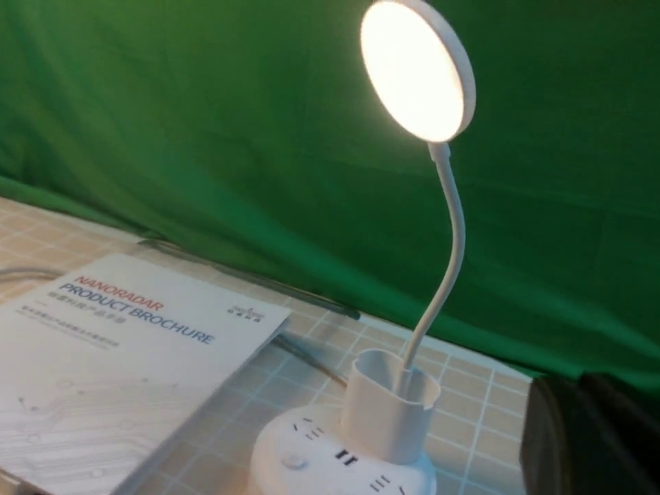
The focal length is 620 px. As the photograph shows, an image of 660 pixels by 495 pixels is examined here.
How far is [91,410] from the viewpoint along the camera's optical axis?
0.437 metres

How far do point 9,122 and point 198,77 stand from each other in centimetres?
29.7

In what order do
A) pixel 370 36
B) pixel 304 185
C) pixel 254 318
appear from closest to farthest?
pixel 370 36, pixel 254 318, pixel 304 185

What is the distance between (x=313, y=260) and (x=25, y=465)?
0.397m

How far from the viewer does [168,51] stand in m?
0.718

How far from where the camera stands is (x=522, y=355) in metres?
0.662

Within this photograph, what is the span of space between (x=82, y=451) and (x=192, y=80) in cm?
45.2

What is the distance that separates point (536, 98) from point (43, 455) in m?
0.504

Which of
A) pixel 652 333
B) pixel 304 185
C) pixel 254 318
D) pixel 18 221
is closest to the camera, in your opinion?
pixel 254 318

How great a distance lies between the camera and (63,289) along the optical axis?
0.574 m

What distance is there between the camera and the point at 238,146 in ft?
2.367

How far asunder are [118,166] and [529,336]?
529mm

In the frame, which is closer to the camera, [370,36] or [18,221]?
[370,36]

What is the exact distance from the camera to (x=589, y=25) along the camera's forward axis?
0.558 metres

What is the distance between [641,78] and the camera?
0.555 meters

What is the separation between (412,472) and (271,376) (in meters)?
0.175

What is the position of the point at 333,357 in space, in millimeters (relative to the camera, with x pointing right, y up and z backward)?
(3, -109, -616)

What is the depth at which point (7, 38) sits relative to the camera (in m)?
0.801

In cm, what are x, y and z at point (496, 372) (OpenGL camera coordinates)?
(17.3, -13.0, -64.8)

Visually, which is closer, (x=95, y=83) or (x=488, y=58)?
(x=488, y=58)

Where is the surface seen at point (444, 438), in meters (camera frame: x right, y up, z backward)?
(0.099, -0.165, -0.536)

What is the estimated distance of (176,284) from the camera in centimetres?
61.8

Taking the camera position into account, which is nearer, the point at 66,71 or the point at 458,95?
the point at 458,95
